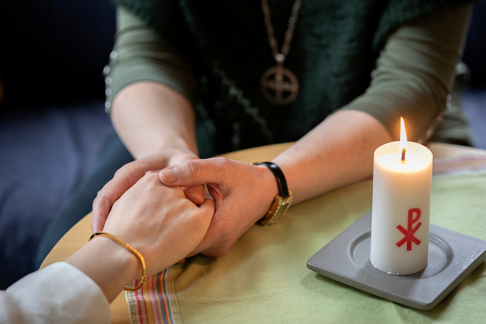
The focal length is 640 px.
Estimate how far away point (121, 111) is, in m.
0.92
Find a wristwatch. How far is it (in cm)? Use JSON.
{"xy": [279, 198], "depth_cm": 74.4}
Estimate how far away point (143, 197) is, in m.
0.66
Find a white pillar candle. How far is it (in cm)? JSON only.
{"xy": [400, 206], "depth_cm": 59.6}
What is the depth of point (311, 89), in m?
1.05
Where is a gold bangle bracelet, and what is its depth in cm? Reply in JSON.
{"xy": [131, 250], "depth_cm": 61.8}
